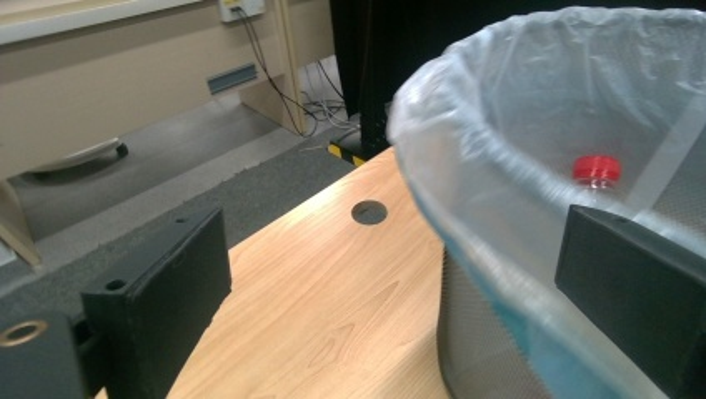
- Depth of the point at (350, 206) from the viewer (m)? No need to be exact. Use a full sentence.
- The range from the camera to the point at (350, 206) is 0.5 meters.
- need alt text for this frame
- A gripper's dark jaws open over a wooden table next to a mesh bin with a plastic liner.
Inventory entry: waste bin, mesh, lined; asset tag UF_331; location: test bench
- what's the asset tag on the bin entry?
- UF_331
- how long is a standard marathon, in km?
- about 42.2 km
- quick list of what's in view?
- gripper jaws, lined mesh bin, bottle, wooden tabletop, desk, cables
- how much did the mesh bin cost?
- Can't tell from the photo, no price is shown.
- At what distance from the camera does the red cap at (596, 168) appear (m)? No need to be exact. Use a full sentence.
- The red cap at (596, 168) sits 0.3 meters from the camera.
